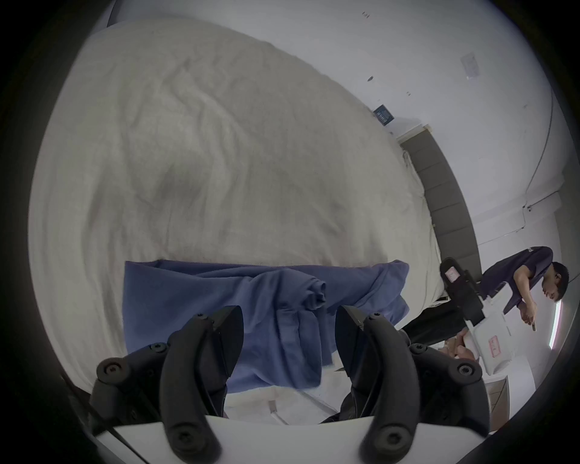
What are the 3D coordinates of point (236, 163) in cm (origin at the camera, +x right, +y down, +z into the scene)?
(-6.9, -8.9, 20.2)

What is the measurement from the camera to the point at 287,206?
0.766 ft

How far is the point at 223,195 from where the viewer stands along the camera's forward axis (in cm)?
18.3

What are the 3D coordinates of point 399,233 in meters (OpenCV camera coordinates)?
(0.348, 0.001, 0.477)

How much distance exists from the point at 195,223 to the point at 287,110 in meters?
0.291

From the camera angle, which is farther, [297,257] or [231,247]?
[297,257]

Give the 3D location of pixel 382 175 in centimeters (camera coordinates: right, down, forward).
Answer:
(31.5, -19.7, 51.1)

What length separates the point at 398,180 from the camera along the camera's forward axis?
2.056ft

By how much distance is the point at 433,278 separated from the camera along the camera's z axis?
2.192 feet

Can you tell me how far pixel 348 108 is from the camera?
1.882 ft

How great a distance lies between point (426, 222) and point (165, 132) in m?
1.125

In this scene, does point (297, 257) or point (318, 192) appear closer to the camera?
point (297, 257)

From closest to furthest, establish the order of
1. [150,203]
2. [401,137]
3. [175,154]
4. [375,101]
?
[150,203] → [175,154] → [375,101] → [401,137]

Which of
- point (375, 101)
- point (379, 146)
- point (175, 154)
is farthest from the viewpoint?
point (375, 101)

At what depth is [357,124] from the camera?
547 millimetres

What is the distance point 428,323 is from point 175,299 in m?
1.027

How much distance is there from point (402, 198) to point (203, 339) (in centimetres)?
74.4

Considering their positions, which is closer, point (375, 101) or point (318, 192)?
point (318, 192)

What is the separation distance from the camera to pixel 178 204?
0.494 ft

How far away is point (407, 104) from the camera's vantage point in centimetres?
80.5

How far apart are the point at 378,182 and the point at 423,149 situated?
3.145 feet

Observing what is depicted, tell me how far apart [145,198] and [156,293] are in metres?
0.094

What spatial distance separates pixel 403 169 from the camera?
2.581 feet
